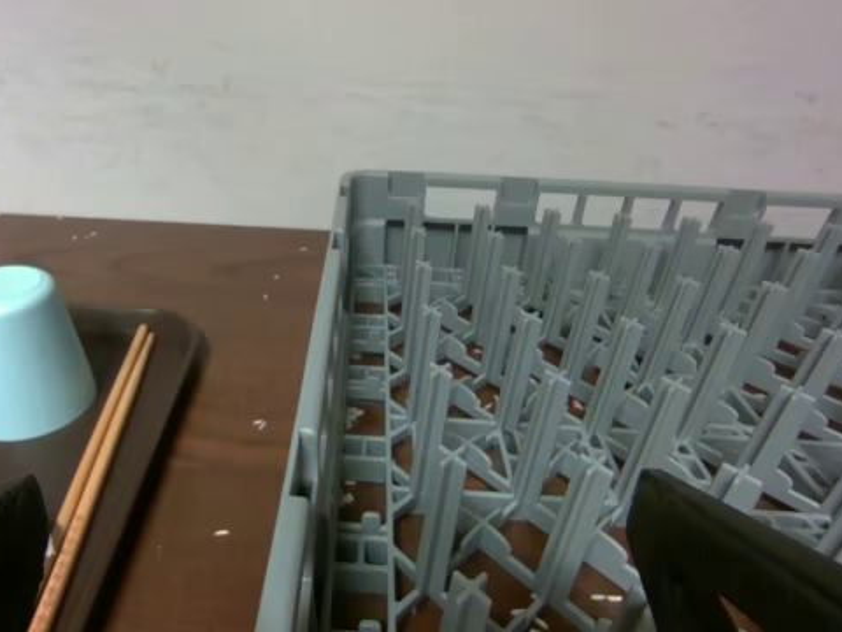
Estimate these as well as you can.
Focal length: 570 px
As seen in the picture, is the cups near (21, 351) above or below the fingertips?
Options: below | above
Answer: above
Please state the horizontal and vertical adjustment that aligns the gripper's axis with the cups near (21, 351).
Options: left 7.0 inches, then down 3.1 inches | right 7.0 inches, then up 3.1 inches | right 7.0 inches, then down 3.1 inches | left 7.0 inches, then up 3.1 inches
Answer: left 7.0 inches, then down 3.1 inches
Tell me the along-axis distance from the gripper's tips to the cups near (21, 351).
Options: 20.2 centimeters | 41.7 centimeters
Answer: 20.2 centimeters
